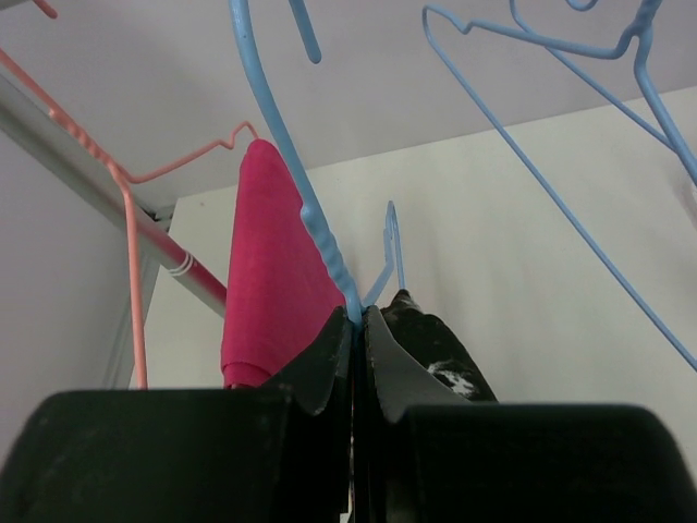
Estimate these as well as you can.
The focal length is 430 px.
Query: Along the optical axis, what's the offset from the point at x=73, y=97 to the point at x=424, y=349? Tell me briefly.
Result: That's about -0.36 meters.
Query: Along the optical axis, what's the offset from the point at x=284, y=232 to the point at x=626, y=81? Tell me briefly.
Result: That's about 0.22 meters.
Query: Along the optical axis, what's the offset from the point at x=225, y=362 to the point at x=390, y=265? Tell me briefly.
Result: That's about 0.30 meters.
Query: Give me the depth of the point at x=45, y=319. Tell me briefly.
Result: The camera is 0.60 meters from the point at x=45, y=319.
